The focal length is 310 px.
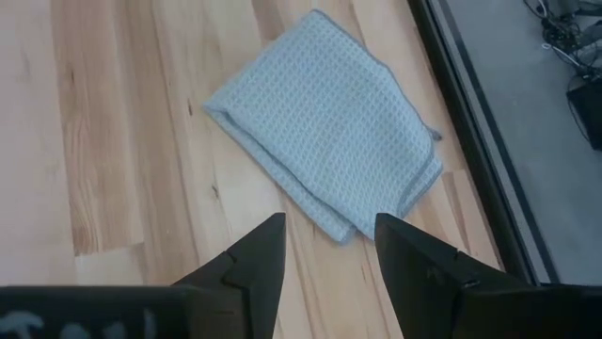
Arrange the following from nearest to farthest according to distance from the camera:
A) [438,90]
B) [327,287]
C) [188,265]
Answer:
[188,265]
[327,287]
[438,90]

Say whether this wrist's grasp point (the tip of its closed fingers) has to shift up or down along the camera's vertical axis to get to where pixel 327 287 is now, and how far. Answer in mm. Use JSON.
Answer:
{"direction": "down", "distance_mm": 83}

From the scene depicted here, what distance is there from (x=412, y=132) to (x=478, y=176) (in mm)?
103

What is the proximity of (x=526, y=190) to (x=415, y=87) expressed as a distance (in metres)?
1.783

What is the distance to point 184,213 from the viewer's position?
0.242 metres

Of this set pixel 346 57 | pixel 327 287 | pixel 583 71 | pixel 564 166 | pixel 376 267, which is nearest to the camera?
pixel 327 287

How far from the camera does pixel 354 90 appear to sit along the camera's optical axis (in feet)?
1.074

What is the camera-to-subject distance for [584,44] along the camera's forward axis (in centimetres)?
232.2

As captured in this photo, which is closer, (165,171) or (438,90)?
(165,171)

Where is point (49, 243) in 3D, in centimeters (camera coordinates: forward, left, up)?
(20.5, 17.2, -4.9)

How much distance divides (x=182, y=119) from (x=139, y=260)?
0.387 ft

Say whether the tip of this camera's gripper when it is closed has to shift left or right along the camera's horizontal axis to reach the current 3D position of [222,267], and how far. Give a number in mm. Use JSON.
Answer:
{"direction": "left", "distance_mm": 27}

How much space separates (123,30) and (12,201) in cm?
16.1

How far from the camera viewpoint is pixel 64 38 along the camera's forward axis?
0.804 feet

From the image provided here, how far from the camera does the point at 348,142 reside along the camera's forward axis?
315 millimetres

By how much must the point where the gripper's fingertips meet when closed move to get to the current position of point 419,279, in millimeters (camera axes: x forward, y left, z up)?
(-34, -19, -8)

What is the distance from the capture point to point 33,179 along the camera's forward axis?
21.2cm

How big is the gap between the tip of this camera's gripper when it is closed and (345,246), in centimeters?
18.5

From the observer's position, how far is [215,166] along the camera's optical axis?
0.856ft

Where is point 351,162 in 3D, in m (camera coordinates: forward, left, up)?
(0.311, -0.050, 0.009)

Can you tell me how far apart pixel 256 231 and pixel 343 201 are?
21.5 cm

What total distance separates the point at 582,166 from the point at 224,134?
2568mm

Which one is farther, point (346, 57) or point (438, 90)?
point (438, 90)

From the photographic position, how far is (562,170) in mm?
1893

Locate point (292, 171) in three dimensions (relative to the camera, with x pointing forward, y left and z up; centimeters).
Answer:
(28.4, 0.9, -0.1)

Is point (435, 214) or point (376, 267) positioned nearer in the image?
point (376, 267)

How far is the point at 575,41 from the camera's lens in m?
2.351
